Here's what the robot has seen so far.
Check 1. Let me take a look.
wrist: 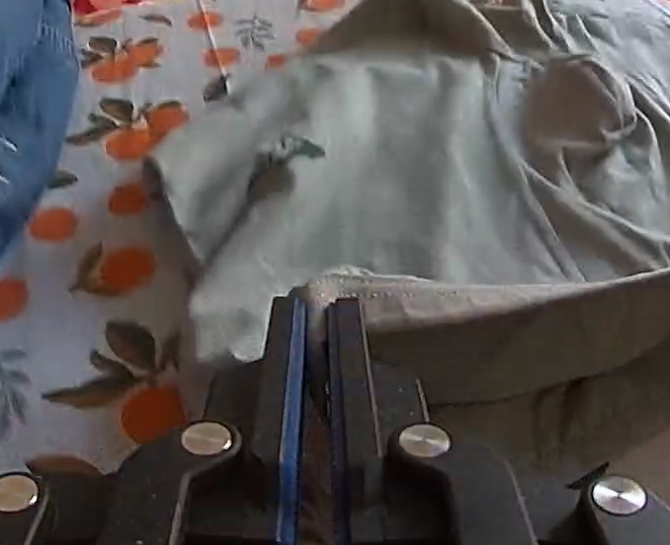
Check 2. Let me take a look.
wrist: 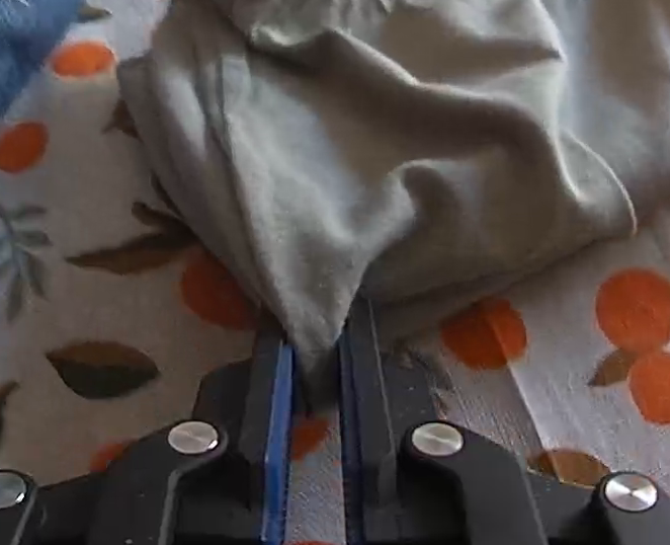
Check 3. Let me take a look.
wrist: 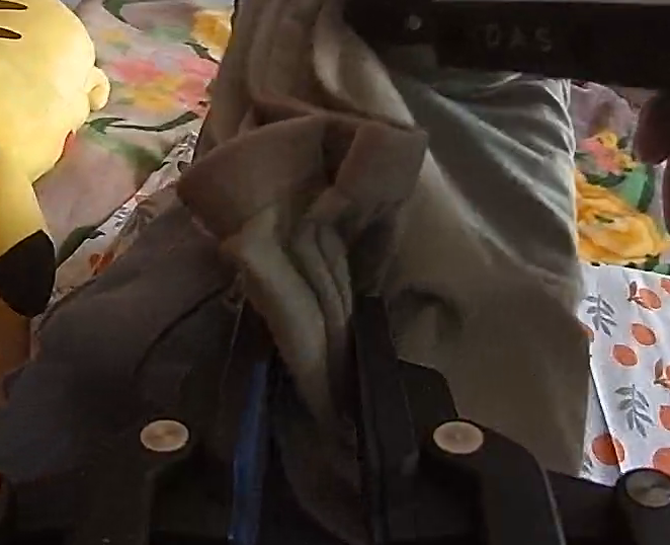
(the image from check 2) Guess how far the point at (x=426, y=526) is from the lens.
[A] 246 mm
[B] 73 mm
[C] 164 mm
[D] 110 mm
[B]
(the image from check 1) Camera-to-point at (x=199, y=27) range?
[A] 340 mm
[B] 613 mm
[A]
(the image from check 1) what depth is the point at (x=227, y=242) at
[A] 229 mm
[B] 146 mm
[A]
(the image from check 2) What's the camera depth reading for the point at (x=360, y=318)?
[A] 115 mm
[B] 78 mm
[A]
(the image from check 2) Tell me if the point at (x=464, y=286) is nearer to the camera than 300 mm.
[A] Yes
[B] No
[A]
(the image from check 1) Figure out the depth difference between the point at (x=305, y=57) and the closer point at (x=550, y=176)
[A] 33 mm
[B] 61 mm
[B]
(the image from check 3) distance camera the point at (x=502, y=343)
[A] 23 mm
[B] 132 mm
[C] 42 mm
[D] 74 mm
[B]
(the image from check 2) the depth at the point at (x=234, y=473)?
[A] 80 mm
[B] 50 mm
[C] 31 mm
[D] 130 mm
[A]
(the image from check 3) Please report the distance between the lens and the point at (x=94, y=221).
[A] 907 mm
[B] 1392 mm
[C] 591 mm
[C]
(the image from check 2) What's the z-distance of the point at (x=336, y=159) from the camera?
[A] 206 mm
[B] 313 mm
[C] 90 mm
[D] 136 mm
[D]
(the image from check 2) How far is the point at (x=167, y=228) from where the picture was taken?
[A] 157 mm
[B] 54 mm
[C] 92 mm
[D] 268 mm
[A]
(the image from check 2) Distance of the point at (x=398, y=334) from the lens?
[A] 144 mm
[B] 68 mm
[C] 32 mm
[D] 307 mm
[A]
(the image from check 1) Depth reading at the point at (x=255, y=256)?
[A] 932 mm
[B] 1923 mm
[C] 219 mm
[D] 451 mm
[C]
